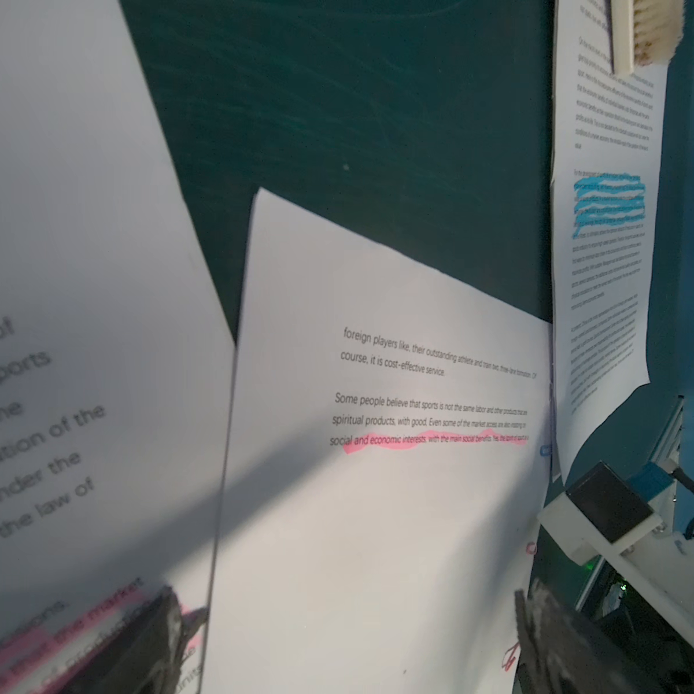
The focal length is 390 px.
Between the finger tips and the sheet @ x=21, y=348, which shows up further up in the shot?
The sheet @ x=21, y=348
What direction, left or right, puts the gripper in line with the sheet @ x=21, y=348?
Left
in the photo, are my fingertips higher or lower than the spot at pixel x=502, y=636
Higher
